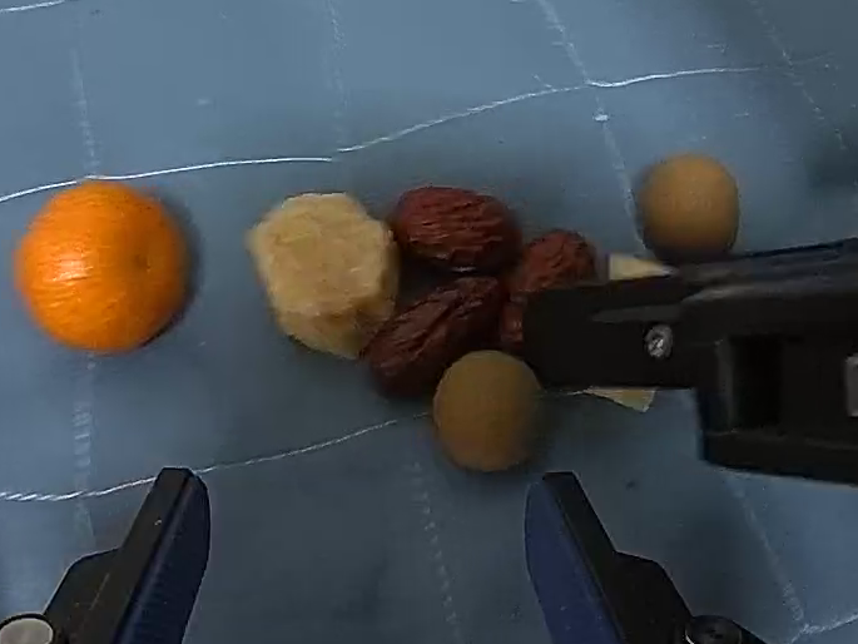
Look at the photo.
[request] Scrolling through this picture from its lower end, which of the small brown fruit at (x=450, y=227) or the round brown fruit at (x=484, y=402) do you come across first?
[reply] the round brown fruit
[request] If the image were displayed upside down on a monitor, which of the round brown fruit at (x=484, y=402) or the small brown fruit at (x=450, y=227) would a viewer see further down the screen?
[reply] the small brown fruit
